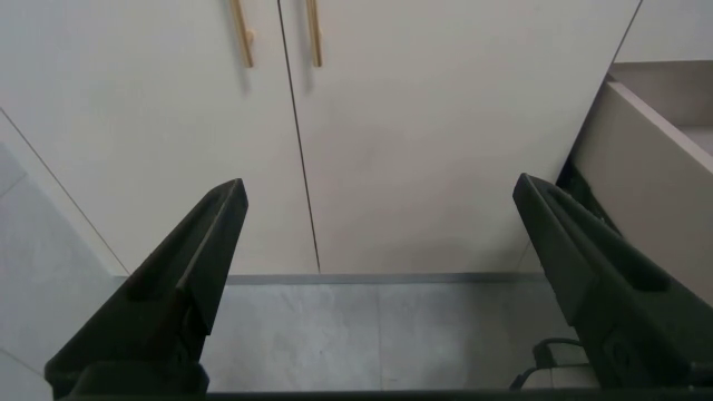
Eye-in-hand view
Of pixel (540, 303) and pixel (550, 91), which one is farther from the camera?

Pixel (540, 303)

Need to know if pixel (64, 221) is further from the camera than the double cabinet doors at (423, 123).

Yes

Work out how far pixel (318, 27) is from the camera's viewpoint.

38.0 centimeters

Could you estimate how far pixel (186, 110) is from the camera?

46.4 centimeters

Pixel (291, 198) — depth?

57.1 centimeters

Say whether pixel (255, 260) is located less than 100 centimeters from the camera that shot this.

Yes

